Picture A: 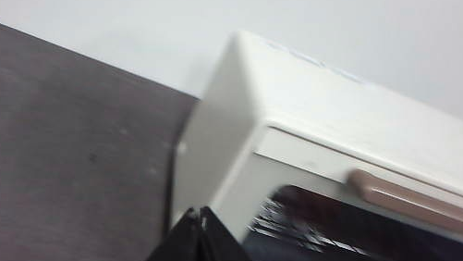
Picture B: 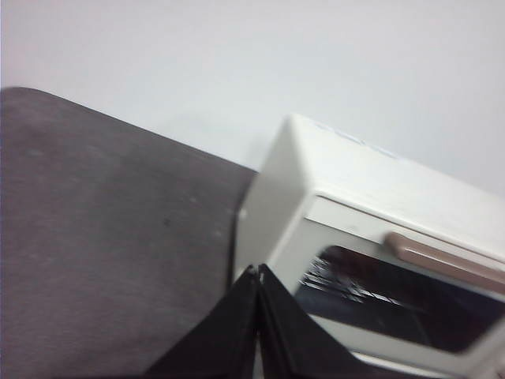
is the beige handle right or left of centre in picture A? right
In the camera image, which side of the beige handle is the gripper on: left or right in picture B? left
